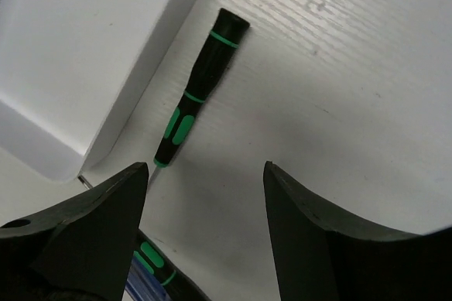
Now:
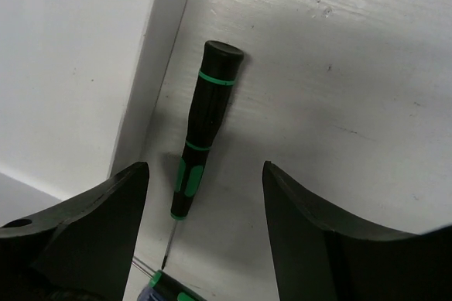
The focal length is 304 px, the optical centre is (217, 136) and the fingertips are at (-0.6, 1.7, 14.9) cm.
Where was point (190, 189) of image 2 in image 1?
[177, 138]
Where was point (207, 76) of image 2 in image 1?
[217, 35]
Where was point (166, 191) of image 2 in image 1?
[154, 134]
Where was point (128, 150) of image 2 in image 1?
[132, 90]
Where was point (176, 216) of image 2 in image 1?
[158, 162]
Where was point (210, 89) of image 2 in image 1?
[217, 47]
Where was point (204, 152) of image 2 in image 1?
[198, 103]
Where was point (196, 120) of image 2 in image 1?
[199, 71]
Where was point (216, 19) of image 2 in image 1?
out of view
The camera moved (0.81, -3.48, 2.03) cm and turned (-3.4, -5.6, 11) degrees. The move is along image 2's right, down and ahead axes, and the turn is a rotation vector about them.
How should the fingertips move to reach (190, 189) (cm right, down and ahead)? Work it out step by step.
In image 1: (177, 138)
Lens distortion: small
With the camera's turn undone = (177, 138) rotated by (3.4, 5.6, -11) degrees = (206, 125)
Parallax in y = 125 − 189 = -64 px
Pixels from centre = 125 − 136 = -11 px
Depth = (focal length × move down − pixels from centre × move ahead) / parallax = (304 × (-3.48) − (-11) × 2.03) / (-64) = (-1057.92 − (-22.33)) / (-64) = -1035.59 / (-64) = 16.2 cm
Right of the camera = (x − centre x) × depth / focal length = (190 − 217) × 16.2 / 304 = -1.4 cm
Down from the camera = (y − centre y) × depth / focal length = (189 − 136) × 16.2 / 304 = 2.8 cm
Offset = (right, down, depth) − fingertips = (-1.4, 2.8, 16.2) − (-0.6, 1.7, 14.9) = (-0.8, 1.1, 1.3) cm
Is that point where the fingertips would close? maybe
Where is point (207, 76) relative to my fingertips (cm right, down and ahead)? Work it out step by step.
In image 1: (217, 35)
Lens distortion: small
With the camera's turn undone = (217, 35) rotated by (3.4, 5.6, -11) degrees = (225, 13)
Parallax in y = 13 − 76 = -63 px
Pixels from centre = 13 − 136 = -123 px
Depth = (focal length × move down − pixels from centre × move ahead) / parallax = (304 × (-3.48) − (-123) × 2.03) / (-63) = (-1057.92 − (-249.69)) / (-63) = -808.23 / (-63) = 12.8 cm
Right of the camera = (x − centre x) × depth / focal length = (207 − 217) × 12.8 / 304 = -0.4 cm
Down from the camera = (y − centre y) × depth / focal length = (76 − 136) × 12.8 / 304 = -2.5 cm
Offset = (right, down, depth) − fingertips = (-0.4, -2.5, 12.8) − (-0.6, 1.7, 14.9) = (0.2, -4.2, -2.1) cm
Is that point where the fingertips would close? no
